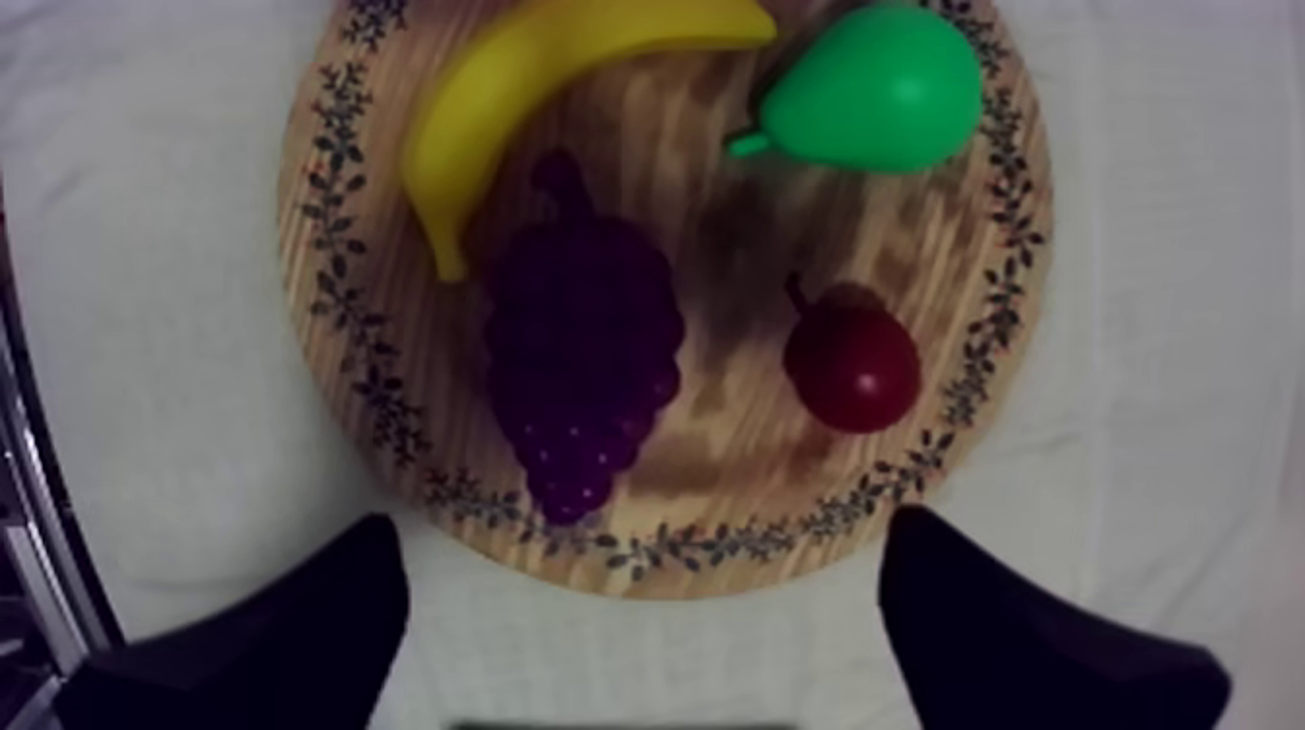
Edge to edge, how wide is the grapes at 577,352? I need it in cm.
Roughly 6.2 cm.

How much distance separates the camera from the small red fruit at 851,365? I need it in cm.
Roughly 25.6 cm.

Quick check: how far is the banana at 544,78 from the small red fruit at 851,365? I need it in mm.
Roughly 140 mm.

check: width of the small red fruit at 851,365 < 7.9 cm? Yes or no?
Yes.

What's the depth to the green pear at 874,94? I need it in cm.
Roughly 22.5 cm.

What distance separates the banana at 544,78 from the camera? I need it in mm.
Roughly 223 mm.

